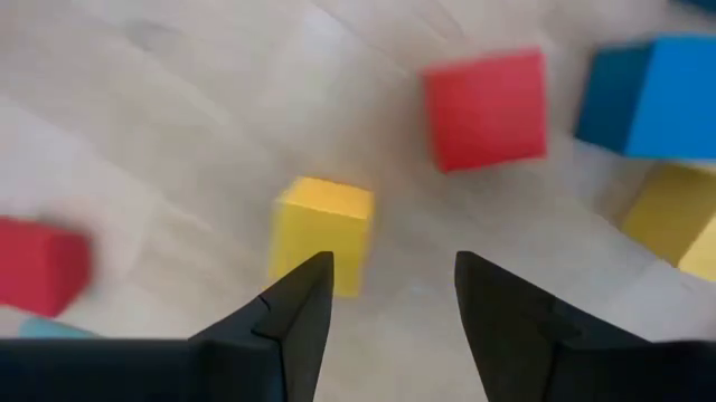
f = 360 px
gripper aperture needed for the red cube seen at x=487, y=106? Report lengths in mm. 31 millimeters
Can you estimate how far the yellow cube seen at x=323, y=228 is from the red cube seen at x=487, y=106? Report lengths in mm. 60 millimeters
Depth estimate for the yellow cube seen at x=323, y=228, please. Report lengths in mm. 114 millimeters
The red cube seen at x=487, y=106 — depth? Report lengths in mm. 100 millimeters
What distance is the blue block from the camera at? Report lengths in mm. 94 millimeters
